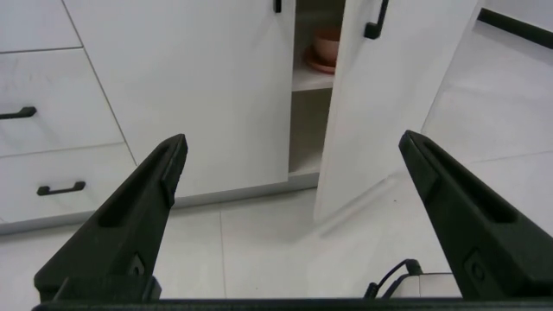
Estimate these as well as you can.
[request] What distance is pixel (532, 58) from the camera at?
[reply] roughly 161.6 centimetres
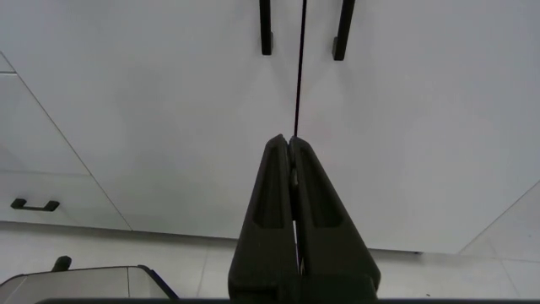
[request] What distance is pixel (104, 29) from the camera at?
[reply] roughly 30.4 centimetres
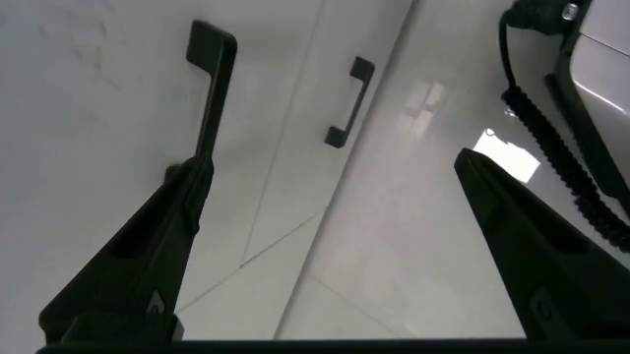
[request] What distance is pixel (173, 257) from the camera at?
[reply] roughly 9.1 centimetres
